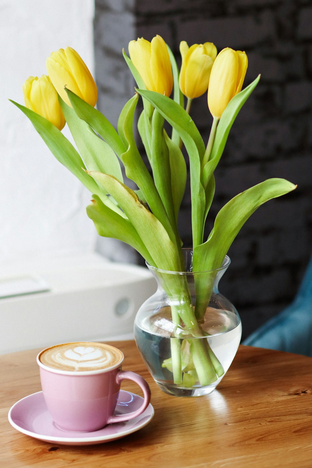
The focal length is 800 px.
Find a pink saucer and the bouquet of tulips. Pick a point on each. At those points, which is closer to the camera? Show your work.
Pink saucer: at (47, 432), depth ≈ 83.5 cm
Bouquet of tulips: at (166, 164), depth ≈ 92.0 cm
Depths: 83.5 < 92.0
Closer to the camera: pink saucer
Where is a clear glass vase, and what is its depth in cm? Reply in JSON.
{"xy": [187, 330], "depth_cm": 90.5}
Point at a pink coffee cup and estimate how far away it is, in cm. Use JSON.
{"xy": [87, 396], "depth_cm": 81.6}
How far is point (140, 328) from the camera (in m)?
0.931
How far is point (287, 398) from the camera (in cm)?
94.4
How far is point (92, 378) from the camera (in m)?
0.813
